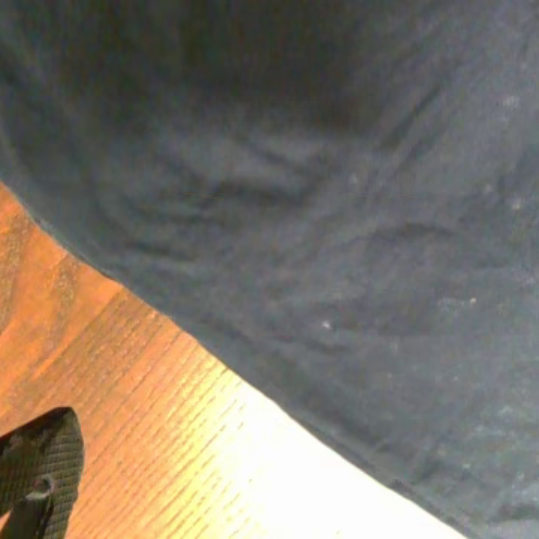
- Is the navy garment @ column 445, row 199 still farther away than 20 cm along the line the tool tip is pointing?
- No
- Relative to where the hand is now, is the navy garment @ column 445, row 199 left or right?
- To bring the tool in line with the navy garment @ column 445, row 199, nudge it right.
